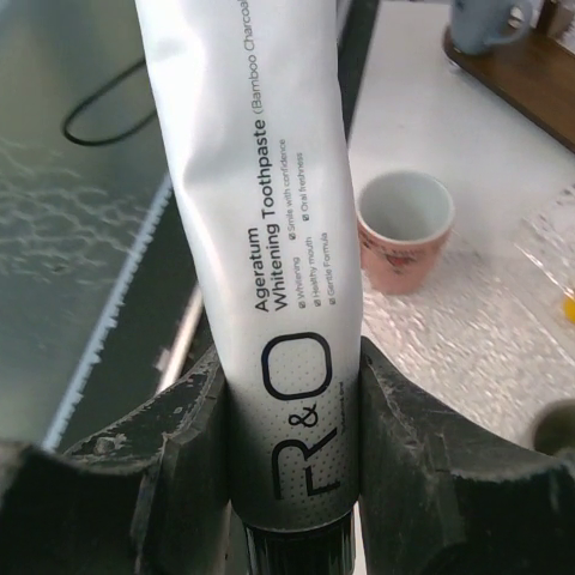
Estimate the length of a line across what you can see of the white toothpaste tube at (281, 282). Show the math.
Actual size ≈ 3.4 cm
Endpoints: (201, 290), (360, 275)
Size in the image = sqrt((360 - 201)^2 + (290 - 275)^2) = 160 px
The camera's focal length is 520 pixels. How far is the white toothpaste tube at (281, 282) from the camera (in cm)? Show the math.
Depth = focal length * actual size / size in the image = 520 * 3.4 / 160 = 11.1 cm
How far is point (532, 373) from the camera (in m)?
0.385
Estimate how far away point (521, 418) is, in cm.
36.8
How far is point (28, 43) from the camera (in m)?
0.645
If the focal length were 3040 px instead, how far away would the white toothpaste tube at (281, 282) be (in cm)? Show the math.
Depth = focal length * actual size / size in the image = 3040 * 3.4 / 160 = 64.6 cm
